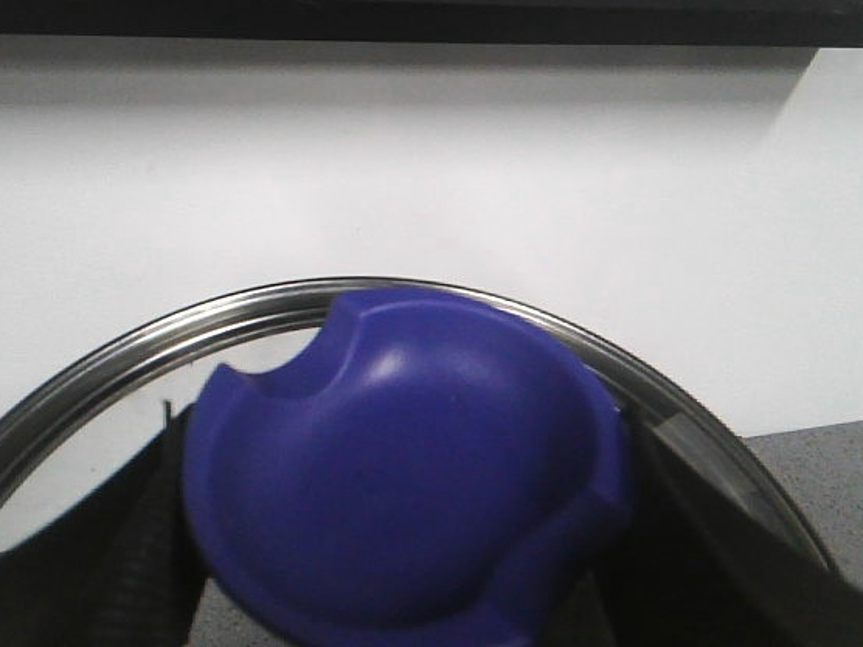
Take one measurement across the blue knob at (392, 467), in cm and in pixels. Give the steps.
Physical size ≈ 5.6 cm
Opposite edges: (183, 467), (629, 467)
Size in the image = 629 - 183 = 446 px
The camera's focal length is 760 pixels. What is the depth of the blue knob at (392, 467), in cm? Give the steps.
Depth = focal length * physical size / size in the image = 760 * 5.6 / 446 = 9.5 cm
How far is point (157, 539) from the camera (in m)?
0.084
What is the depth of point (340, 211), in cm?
39.8
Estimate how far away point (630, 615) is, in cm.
9.6
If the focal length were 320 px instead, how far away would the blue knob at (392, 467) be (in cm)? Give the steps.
Depth = focal length * physical size / size in the image = 320 * 5.6 / 446 = 4.0 cm
